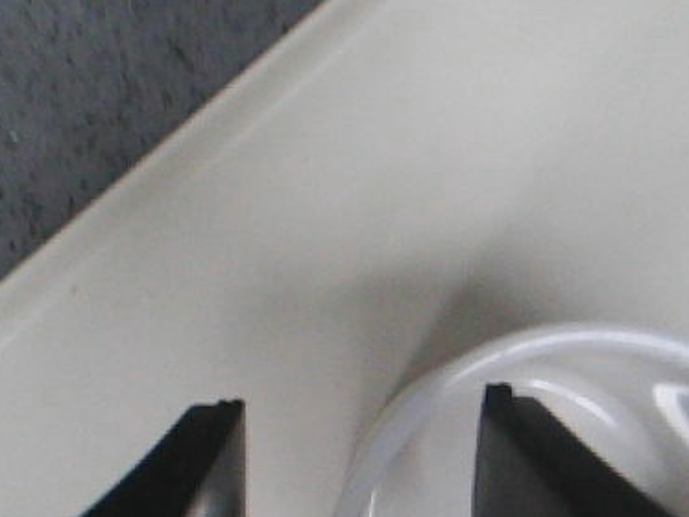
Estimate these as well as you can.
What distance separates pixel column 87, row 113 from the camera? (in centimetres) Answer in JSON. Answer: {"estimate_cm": 25.0}
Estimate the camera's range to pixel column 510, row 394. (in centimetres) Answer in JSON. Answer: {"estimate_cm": 11.9}
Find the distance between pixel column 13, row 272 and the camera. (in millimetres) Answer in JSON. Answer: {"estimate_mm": 233}
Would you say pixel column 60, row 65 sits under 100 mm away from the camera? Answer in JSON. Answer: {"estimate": false}
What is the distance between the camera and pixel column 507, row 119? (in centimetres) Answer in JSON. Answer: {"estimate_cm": 24.8}
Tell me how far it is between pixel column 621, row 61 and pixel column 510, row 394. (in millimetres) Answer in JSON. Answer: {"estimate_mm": 158}
